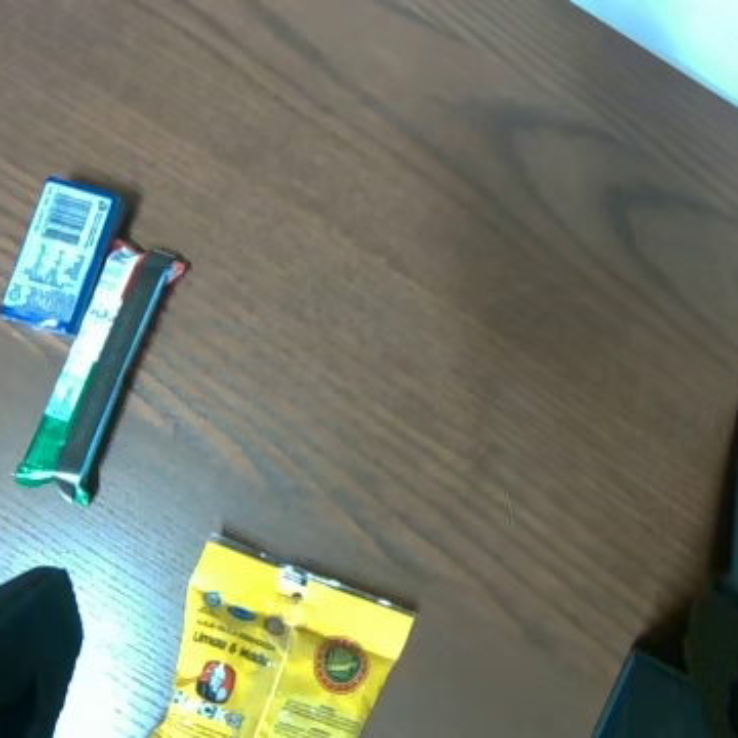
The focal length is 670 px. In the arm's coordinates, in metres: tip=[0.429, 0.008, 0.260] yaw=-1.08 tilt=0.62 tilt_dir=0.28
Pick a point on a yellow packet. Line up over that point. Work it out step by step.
Yellow packet: pixel (294, 642)
Going straight down, the gripper lands at: (304, 503)
Gap right in the picture ≈ -0.004 m
Gap up in the picture ≈ -0.067 m
Picture right, in the arm's axes = (cos(yaw), sin(yaw)) = (cos(-1.08), sin(-1.08)) = (0.471, -0.882)
Picture up, in the arm's axes = (-sin(yaw), cos(yaw)) = (0.882, 0.471)
Move = gap right × picture right + gap up × picture up = -0.004 × (0.471, -0.882) + (-0.067) × (0.882, 0.471) = (-0.061, -0.028) m
Target = tip + move = (0.429, 0.008) + (-0.061, -0.028) = (0.368, -0.020) m
Length of the move = √((-0.061)² + (-0.028)²) = 0.067 m
Lined up already (within 0.02 m)? 0.067 ≥ 0.02, so no
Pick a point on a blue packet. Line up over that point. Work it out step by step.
Blue packet: pixel (78, 212)
Going straight down, the gripper lands at: (304, 503)
Gap right in the picture ≈ -0.120 m
Gap up in the picture ≈ 0.149 m
Picture right, in the arm's axes = (cos(yaw), sin(yaw)) = (cos(-1.08), sin(-1.08)) = (0.471, -0.882)
Picture up, in the arm's axes = (-sin(yaw), cos(yaw)) = (0.882, 0.471)
Move = gap right × picture right + gap up × picture up = -0.120 × (0.471, -0.882) + 0.149 × (0.882, 0.471) = (0.075, 0.176) m
Target = tip + move = (0.429, 0.008) + (0.075, 0.176) = (0.504, 0.184) m
Length of the move = √(0.075² + 0.176²) = 0.191 m
Lined up already (within 0.02 m)? 0.191 ≥ 0.02, so no
